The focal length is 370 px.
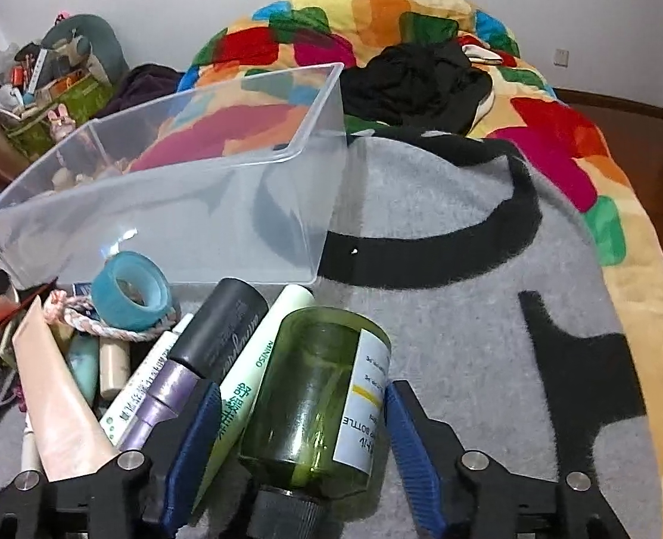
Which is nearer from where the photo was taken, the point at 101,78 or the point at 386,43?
the point at 386,43

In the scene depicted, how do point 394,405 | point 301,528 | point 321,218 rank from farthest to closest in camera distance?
point 321,218, point 394,405, point 301,528

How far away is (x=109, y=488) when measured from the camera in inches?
2.16

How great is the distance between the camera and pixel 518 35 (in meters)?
1.33

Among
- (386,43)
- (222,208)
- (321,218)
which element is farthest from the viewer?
(386,43)

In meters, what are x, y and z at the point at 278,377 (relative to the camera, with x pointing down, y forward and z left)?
(0.032, 0.105, 0.016)

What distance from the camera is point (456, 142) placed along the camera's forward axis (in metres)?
0.24

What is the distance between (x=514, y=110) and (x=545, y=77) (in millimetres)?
1471

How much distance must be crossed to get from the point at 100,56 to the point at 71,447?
1.94 metres

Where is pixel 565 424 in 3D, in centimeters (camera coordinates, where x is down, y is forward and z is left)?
(5.6, 11.0, -9.0)

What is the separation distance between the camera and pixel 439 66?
0.61 metres

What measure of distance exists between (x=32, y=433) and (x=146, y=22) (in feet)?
6.36

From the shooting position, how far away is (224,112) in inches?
10.77

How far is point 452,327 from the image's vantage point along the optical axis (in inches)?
5.97

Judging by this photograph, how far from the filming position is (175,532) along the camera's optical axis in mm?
56

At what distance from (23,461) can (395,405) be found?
15.1cm

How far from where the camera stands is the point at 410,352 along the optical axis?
5.75 inches

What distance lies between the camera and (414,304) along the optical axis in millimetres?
164

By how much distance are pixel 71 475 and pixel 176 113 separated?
0.28 meters

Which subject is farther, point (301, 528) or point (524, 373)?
point (524, 373)

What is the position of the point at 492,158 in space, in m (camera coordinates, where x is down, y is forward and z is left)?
(-0.075, 0.223, -0.109)

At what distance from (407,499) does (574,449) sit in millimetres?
66

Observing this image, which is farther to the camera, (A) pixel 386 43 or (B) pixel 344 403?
(A) pixel 386 43
